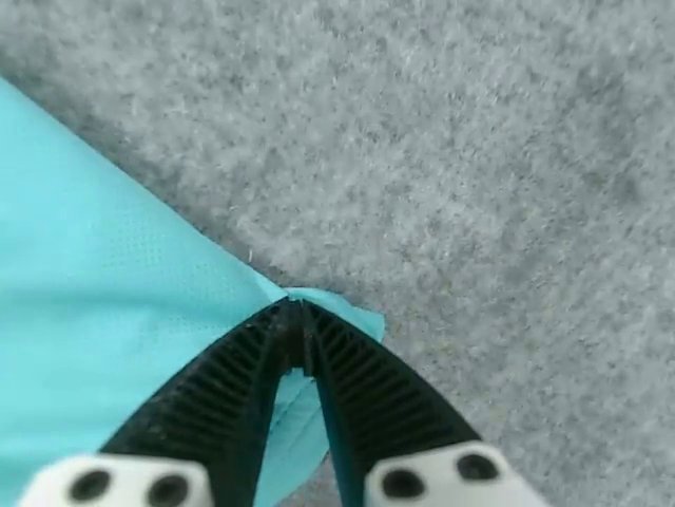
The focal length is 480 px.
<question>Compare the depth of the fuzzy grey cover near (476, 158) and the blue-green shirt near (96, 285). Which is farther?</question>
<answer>fuzzy grey cover</answer>
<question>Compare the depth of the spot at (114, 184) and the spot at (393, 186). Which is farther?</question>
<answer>spot at (393, 186)</answer>
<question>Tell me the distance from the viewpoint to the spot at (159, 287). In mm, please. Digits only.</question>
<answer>131</answer>
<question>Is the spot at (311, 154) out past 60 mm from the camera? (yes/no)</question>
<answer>yes</answer>
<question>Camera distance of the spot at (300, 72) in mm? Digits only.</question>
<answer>138</answer>
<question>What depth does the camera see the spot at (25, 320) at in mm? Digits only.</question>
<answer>126</answer>
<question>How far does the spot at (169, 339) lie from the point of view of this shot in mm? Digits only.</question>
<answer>134</answer>
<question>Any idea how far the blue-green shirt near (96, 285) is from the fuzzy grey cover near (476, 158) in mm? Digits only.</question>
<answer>117</answer>
